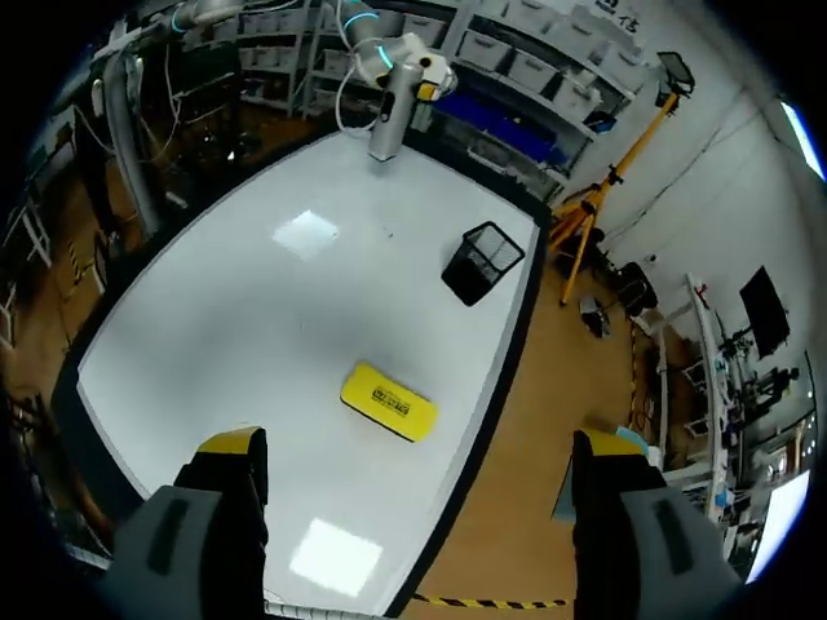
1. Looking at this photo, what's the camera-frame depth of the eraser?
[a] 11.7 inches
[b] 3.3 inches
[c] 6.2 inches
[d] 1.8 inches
[a] 11.7 inches
